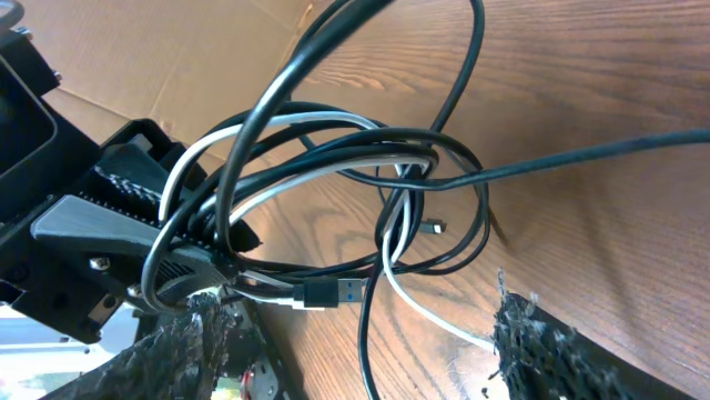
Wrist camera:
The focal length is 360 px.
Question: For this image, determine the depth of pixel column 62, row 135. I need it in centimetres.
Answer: 15.6

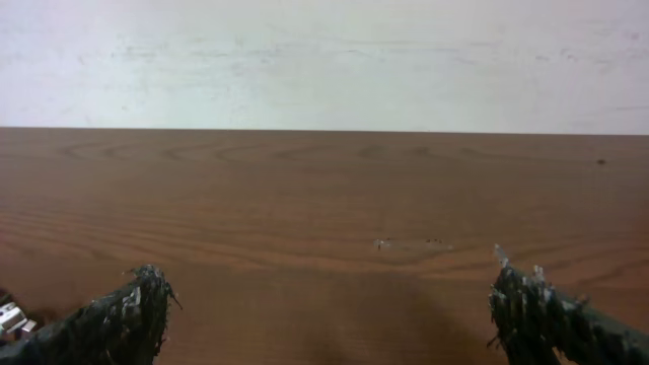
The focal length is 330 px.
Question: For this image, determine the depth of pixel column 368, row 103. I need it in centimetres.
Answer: 58.5

